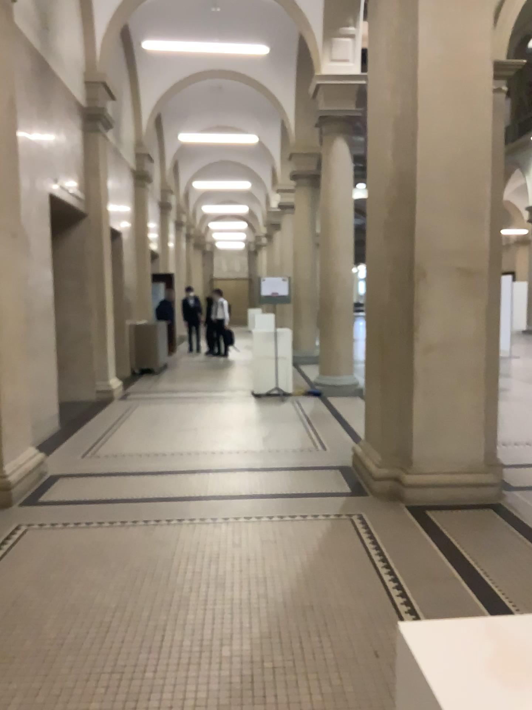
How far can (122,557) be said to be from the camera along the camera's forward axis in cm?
348

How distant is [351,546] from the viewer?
143 inches

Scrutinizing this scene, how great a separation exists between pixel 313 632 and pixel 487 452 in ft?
7.94

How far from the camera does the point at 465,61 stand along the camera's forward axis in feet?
13.8

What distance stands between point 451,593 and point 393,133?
3150mm

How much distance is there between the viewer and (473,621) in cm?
96

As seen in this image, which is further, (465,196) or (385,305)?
(385,305)

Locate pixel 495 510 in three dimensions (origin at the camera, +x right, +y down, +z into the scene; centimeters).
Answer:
(162, 114, 417)

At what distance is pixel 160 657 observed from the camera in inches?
99.6

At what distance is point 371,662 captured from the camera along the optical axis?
2482 mm

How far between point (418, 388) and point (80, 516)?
259 cm

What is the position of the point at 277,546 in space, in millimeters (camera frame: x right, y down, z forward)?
(75, 1217, 3635)

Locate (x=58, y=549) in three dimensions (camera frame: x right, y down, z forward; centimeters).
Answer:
(-125, 122, 361)

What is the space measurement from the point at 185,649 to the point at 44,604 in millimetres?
854

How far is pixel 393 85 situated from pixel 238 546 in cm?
340

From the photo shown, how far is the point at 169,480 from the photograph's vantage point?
15.9 feet

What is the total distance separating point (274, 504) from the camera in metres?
4.34

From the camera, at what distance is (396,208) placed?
448 cm

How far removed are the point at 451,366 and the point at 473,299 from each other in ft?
1.69
